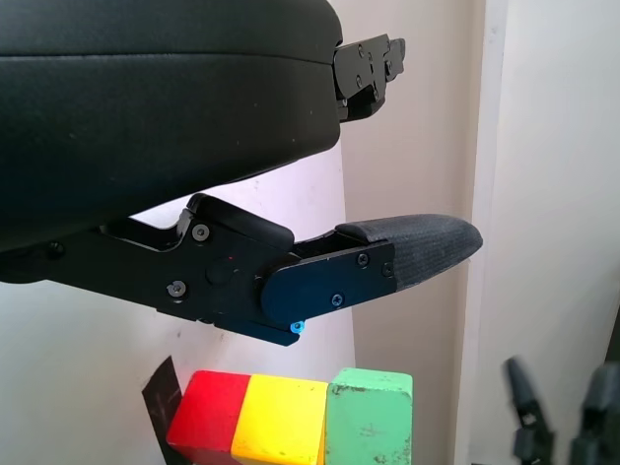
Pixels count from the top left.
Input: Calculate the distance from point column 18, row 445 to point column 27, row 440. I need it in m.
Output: approx. 0.003 meters
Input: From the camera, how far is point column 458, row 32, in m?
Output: approx. 0.774 meters
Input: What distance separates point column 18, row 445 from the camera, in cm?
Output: approx. 14.3 centimeters
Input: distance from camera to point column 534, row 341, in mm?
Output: approx. 1047 millimeters
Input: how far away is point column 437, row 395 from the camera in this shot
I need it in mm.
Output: approx. 1137 millimeters
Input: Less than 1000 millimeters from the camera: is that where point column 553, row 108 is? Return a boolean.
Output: true
